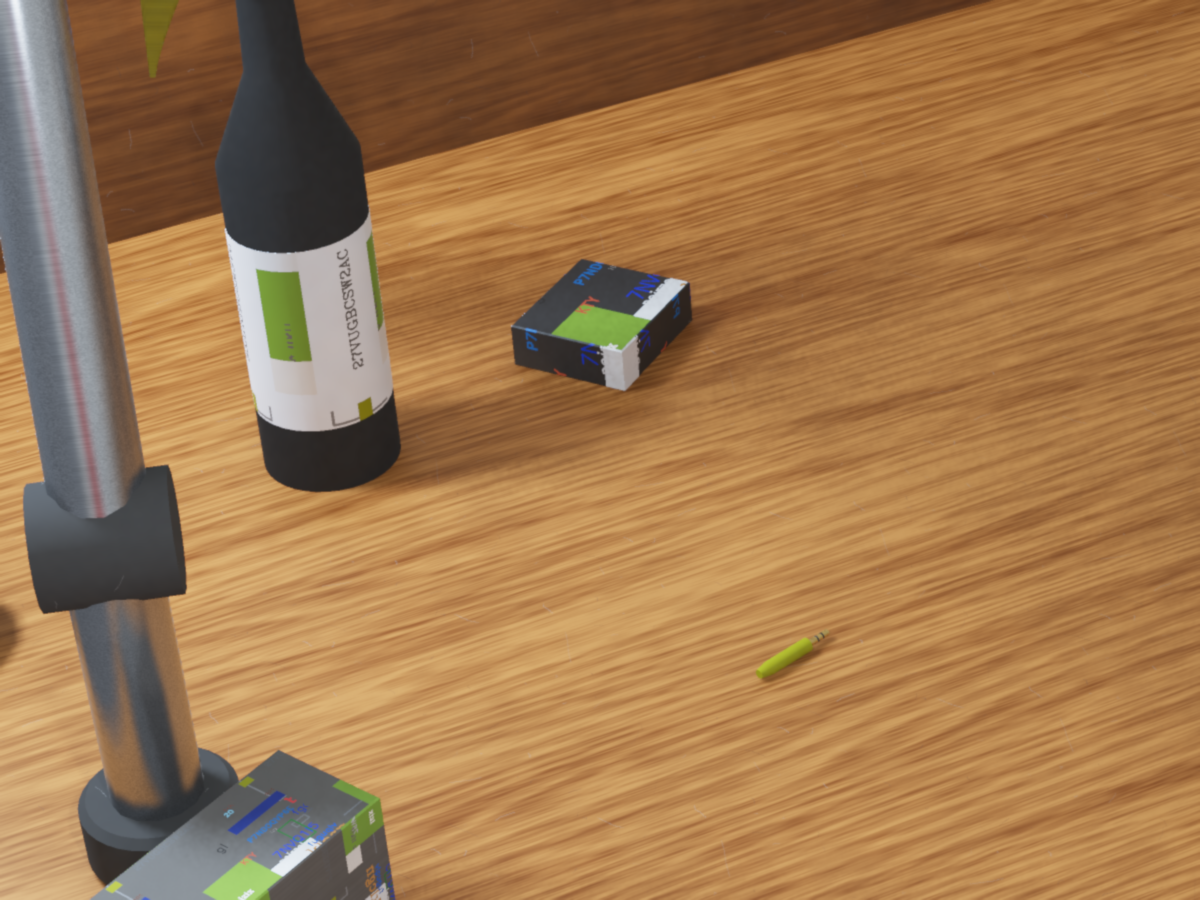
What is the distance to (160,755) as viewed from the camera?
1.351 metres

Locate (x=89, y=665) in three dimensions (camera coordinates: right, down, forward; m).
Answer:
(-0.224, 0.094, 1.326)

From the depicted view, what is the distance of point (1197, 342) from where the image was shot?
1699 mm

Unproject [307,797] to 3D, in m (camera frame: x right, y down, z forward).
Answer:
(-0.127, 0.151, 1.316)

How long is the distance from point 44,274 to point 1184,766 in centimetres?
56.7

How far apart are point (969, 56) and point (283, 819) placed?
905 millimetres

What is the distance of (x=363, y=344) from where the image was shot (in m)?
1.603

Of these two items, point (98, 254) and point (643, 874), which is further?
point (643, 874)

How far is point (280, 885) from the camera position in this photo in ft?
4.181

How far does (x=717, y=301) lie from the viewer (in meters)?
1.774

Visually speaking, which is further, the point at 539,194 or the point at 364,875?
the point at 539,194

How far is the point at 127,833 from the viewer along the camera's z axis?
1.363 m

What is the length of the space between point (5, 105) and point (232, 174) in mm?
331

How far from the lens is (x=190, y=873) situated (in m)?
1.281

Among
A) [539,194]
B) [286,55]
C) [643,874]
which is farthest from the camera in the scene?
[539,194]

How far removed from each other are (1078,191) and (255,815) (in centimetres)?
76.6

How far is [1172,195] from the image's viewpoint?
1.837 metres

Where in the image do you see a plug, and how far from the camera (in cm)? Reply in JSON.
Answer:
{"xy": [789, 655], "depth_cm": 148.1}
